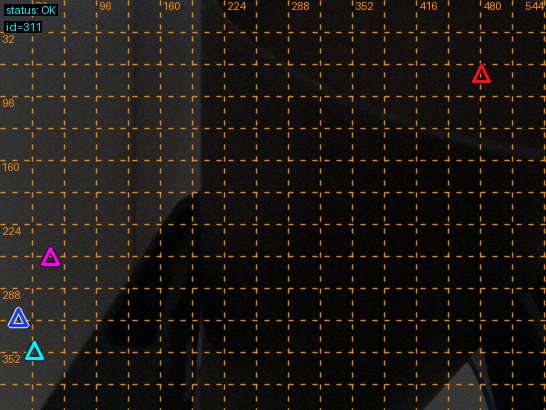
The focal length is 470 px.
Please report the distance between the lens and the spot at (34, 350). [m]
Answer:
0.133 m
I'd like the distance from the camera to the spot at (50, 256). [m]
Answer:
0.115 m
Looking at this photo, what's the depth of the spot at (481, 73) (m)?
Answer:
0.105 m
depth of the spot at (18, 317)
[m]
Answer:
0.123 m
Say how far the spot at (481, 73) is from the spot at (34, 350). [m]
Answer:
0.137 m
